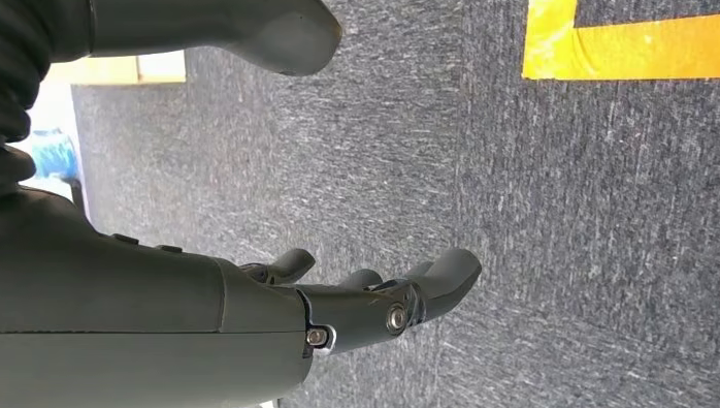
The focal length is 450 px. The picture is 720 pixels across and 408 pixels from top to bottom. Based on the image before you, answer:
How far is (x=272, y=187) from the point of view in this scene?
1.30 meters

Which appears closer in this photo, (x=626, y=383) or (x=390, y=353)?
(x=626, y=383)

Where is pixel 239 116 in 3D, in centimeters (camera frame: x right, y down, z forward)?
(-36.7, -26.7, 136.1)

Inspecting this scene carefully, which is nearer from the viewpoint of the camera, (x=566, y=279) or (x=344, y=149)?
(x=566, y=279)

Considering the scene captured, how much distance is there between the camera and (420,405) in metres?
1.02

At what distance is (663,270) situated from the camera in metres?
0.64

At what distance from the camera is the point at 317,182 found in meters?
1.15

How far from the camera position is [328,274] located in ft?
3.88

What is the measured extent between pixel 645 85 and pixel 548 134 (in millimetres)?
146

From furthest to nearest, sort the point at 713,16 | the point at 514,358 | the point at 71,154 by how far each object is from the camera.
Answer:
the point at 71,154, the point at 514,358, the point at 713,16

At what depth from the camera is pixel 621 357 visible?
27.44 inches

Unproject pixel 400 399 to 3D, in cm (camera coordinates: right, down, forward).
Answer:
(9.9, 47.7, 106.6)

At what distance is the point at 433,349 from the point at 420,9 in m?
0.69

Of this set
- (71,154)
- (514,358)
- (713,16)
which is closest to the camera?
(713,16)

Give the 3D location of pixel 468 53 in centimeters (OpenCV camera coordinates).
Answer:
(19.0, -26.3, 79.2)

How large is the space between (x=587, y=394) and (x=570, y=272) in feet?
0.70

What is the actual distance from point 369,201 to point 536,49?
1.545ft

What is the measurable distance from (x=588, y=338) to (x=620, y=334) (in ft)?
0.17

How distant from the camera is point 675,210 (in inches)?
24.24

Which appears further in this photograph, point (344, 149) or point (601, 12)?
point (344, 149)

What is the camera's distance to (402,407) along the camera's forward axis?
106.3 centimetres

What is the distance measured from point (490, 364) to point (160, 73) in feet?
5.17

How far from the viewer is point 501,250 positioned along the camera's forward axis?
2.665 ft
